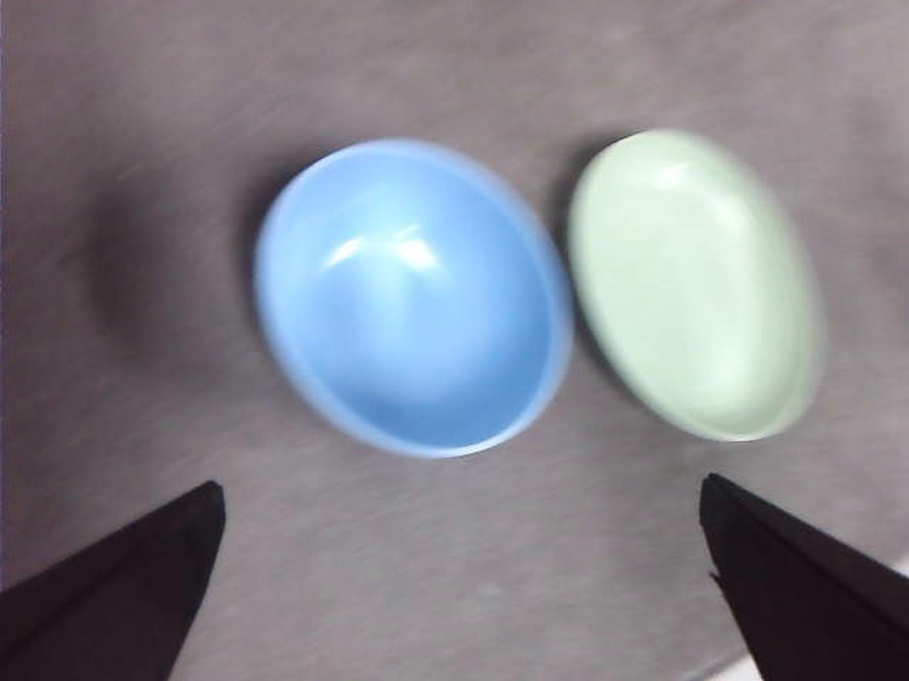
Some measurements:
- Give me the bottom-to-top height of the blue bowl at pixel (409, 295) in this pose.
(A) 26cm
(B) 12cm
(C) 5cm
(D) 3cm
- C
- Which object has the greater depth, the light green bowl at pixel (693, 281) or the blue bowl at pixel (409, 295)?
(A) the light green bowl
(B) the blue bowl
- A
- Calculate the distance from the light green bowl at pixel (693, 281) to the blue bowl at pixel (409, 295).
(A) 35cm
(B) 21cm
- B
